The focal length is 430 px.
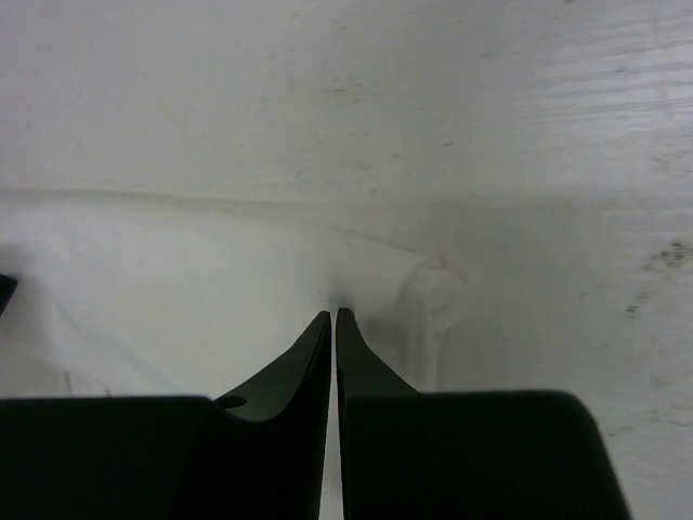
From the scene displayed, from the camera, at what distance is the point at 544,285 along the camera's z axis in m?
0.131

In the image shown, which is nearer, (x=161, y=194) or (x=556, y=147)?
(x=556, y=147)

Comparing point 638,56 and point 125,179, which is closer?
point 638,56

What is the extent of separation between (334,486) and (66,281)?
27.7 cm

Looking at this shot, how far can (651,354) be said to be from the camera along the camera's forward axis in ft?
0.395

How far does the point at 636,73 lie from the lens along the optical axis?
4.37 inches

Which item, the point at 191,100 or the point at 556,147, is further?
the point at 191,100

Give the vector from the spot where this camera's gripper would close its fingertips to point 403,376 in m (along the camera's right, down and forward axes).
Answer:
(0.026, 0.023, 0.011)

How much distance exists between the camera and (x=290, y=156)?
0.554 ft

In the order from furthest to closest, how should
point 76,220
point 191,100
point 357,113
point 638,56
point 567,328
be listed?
point 76,220, point 191,100, point 357,113, point 567,328, point 638,56

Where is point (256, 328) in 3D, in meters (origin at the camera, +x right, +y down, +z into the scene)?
(-0.042, 0.030, 0.195)

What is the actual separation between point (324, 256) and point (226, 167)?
6.1 cm

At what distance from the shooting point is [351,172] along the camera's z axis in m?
0.157

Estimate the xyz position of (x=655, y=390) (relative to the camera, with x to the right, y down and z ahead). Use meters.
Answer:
(0.089, 0.037, 0.121)

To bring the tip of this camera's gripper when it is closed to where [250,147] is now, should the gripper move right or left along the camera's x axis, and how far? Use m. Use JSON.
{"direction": "left", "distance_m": 0.036}

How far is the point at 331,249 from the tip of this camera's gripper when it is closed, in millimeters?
31

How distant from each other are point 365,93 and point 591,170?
7.7 cm

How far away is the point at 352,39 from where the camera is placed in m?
0.148

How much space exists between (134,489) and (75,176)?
267 millimetres

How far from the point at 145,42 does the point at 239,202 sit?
0.091m

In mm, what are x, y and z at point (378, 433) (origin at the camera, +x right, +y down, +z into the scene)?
(2, 13, 32)

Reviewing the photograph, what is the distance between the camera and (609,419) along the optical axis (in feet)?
0.423

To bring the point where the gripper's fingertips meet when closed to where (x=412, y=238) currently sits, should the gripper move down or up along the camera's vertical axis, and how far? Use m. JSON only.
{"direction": "up", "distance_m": 0.028}

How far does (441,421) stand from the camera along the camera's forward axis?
0.032 m

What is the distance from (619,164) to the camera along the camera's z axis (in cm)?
11.6

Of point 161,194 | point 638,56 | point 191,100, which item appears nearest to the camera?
point 638,56

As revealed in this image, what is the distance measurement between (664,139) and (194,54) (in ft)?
0.582
